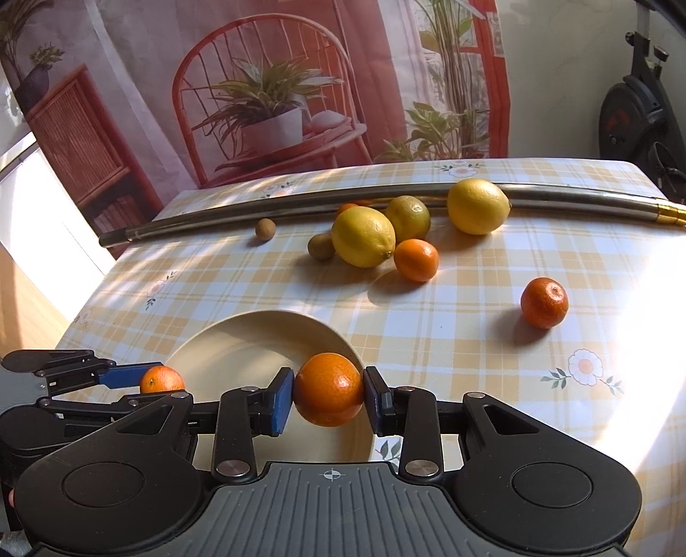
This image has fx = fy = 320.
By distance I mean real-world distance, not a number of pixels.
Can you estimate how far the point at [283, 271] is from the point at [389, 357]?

About 15.8cm.

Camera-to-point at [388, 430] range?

Roughly 9.7cm.

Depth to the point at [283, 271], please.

About 33.9cm.

